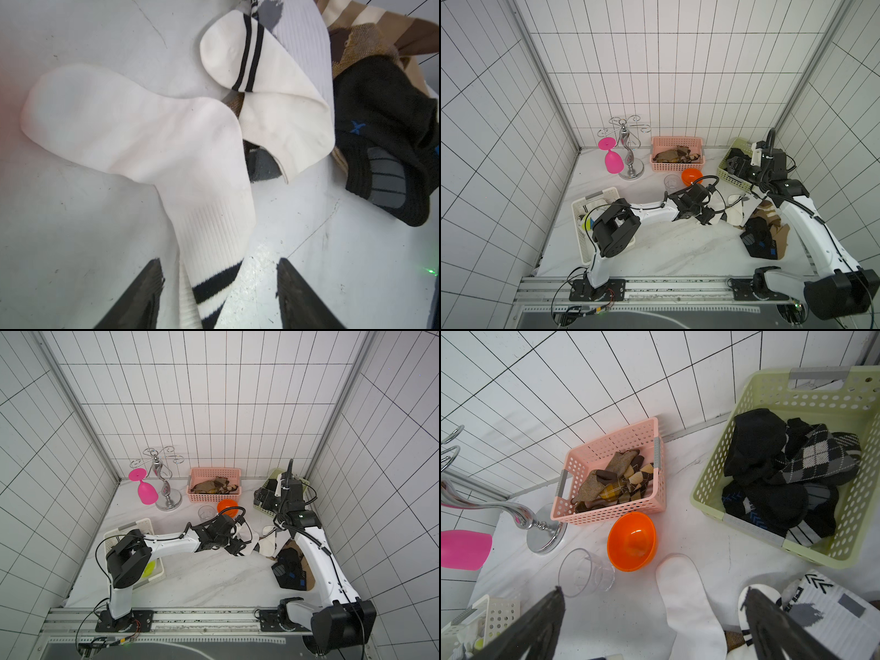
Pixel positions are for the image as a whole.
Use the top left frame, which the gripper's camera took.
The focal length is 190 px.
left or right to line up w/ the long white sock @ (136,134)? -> Left.
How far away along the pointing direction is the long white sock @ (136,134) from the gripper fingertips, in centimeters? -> Approximately 8.9 centimeters.
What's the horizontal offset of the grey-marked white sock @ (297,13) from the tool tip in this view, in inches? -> Right 3.4 inches.
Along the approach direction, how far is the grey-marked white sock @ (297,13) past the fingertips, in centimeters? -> Approximately 17.4 centimeters.
